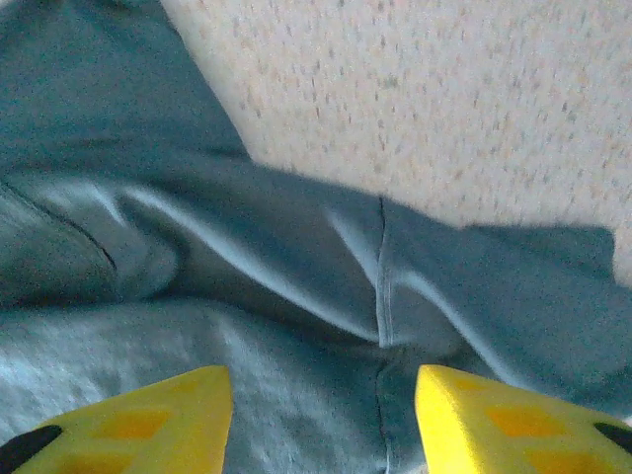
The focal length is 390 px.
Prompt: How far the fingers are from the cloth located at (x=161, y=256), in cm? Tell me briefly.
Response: Around 12.2 cm, I'd say.

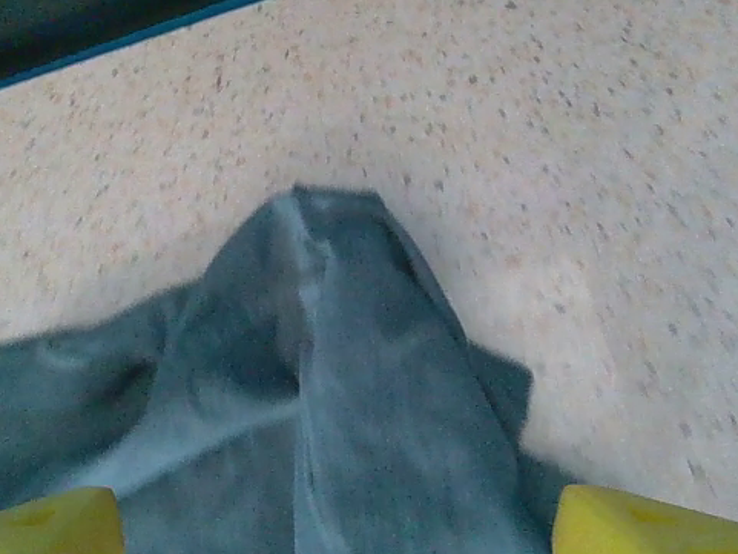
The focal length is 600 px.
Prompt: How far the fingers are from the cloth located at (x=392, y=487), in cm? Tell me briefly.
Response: Around 13.1 cm, I'd say.

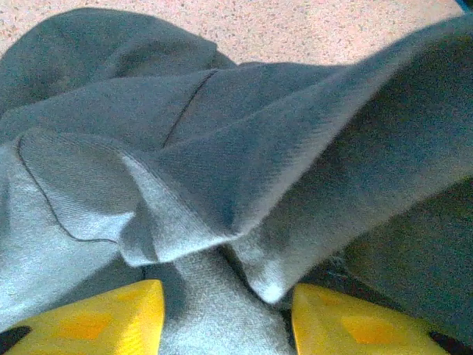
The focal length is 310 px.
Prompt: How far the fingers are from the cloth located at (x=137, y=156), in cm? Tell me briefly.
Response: Around 5.0 cm, I'd say.

